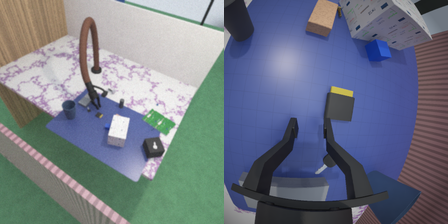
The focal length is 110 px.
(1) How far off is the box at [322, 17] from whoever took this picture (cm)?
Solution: 9.8 cm
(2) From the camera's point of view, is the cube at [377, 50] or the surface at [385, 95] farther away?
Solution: the surface at [385, 95]
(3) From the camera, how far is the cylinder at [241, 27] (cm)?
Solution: 5.6 cm
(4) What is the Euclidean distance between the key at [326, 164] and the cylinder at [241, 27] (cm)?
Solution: 20.6 cm
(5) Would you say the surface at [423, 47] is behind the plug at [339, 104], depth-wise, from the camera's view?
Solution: yes
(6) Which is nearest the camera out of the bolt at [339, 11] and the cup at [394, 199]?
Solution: the cup
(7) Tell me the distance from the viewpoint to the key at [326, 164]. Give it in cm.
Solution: 13.8 cm
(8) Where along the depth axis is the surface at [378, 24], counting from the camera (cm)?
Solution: 10.3 cm
